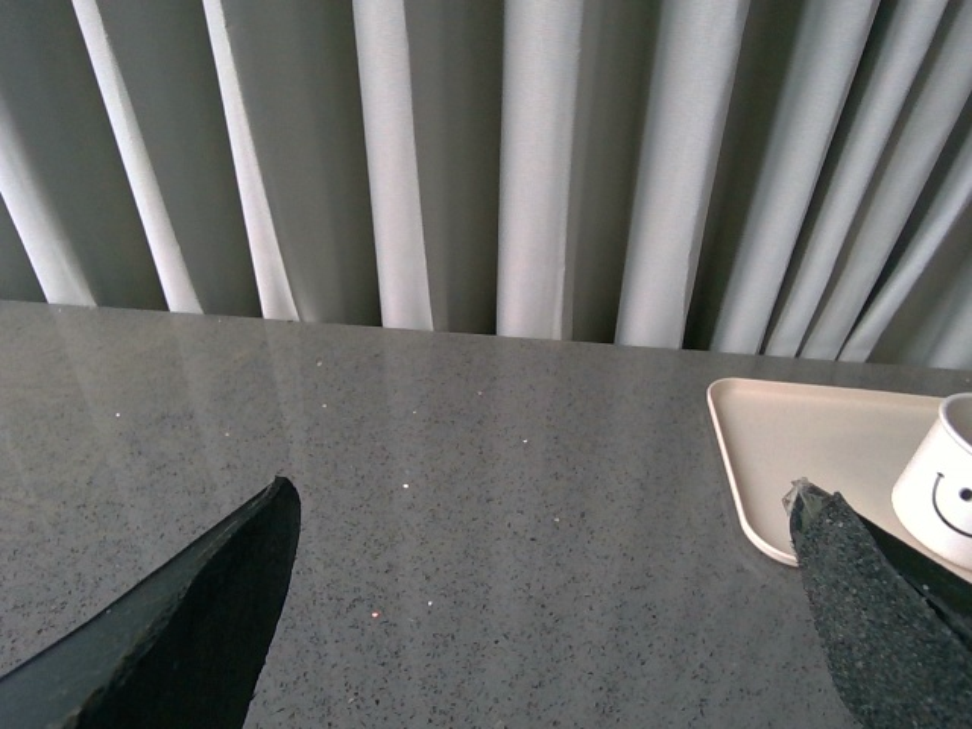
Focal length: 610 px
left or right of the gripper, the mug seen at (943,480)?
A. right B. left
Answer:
A. right
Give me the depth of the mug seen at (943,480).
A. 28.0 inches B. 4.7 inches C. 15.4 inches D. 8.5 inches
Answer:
C. 15.4 inches
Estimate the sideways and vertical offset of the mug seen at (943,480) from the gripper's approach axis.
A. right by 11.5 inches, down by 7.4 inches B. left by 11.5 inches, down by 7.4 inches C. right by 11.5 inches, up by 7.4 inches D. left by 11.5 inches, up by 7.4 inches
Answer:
A. right by 11.5 inches, down by 7.4 inches
